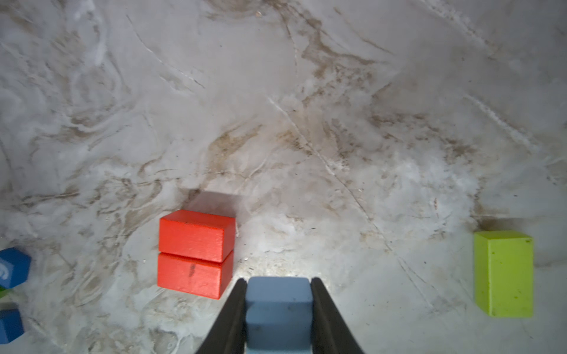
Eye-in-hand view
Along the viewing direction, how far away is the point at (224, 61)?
7.1 in from the camera.
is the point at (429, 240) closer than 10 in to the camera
Yes.
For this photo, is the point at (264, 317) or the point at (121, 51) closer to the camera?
Looks like the point at (264, 317).
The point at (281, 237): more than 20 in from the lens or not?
No.
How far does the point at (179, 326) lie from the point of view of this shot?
8.4 in from the camera.
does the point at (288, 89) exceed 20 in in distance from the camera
No.
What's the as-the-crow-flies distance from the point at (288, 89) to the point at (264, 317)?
Around 6.2 in, point to point.
